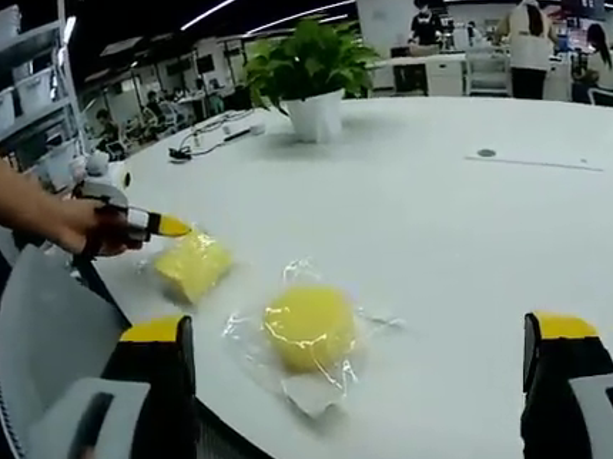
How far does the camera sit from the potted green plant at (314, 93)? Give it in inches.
It's 28 in away.
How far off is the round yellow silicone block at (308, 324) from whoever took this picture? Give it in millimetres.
252 mm or so.
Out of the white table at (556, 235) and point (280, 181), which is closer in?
The white table at (556, 235) is the nearer one.
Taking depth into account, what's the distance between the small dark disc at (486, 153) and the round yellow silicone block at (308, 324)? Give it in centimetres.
50 cm or so.
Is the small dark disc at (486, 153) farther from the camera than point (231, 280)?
yes
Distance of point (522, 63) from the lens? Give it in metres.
Approximately 1.74 m.
